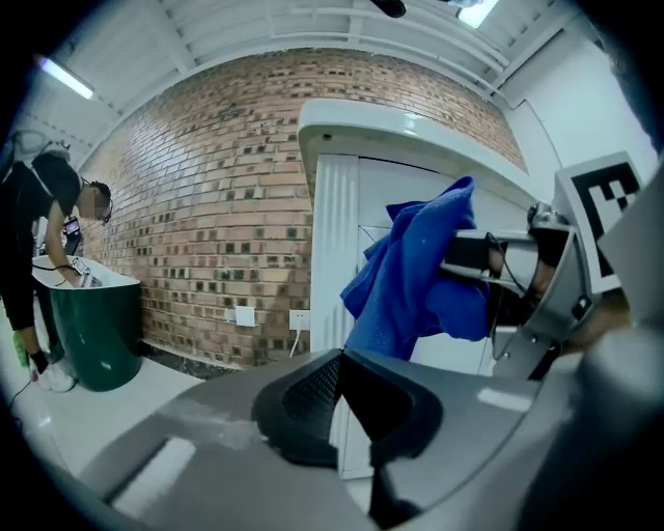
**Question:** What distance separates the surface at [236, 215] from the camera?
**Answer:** roughly 60.1 cm

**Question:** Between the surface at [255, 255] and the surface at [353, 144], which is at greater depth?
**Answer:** the surface at [255, 255]

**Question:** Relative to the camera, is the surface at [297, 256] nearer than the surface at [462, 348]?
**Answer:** no

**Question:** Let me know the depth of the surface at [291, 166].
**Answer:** roughly 61.4 cm

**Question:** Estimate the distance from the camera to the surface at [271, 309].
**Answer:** roughly 61.3 cm

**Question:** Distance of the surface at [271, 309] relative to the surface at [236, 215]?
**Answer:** roughly 44.0 cm

